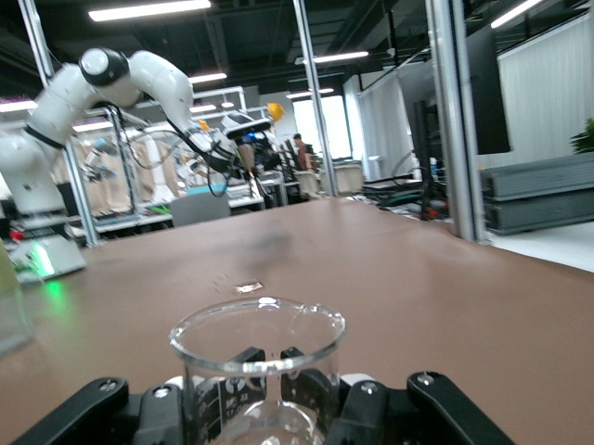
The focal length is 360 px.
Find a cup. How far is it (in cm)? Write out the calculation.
Position in the image: (261, 405)
Opposite edges: (185, 370), (337, 370)
Size in the image = 337 − 185 = 152 px
Physical size ≈ 4.6 cm
Distance = focal length × physical size ÷ size in the image = 360 × 4.6 ÷ 152 = 10.9 cm
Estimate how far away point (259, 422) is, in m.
0.100
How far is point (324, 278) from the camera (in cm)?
60.0
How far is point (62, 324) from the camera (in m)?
0.608
